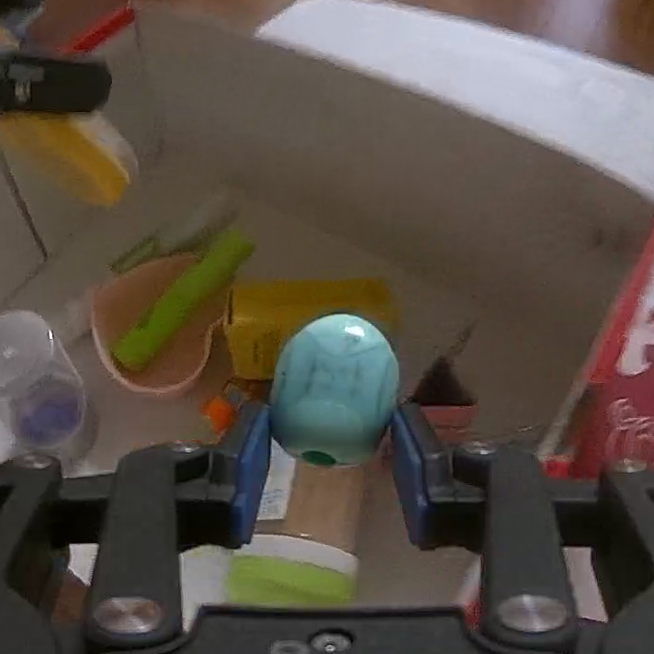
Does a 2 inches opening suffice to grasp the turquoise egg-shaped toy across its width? Yes.
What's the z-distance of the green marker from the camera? 12.3 inches.
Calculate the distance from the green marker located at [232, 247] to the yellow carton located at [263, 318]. 2.0 inches.
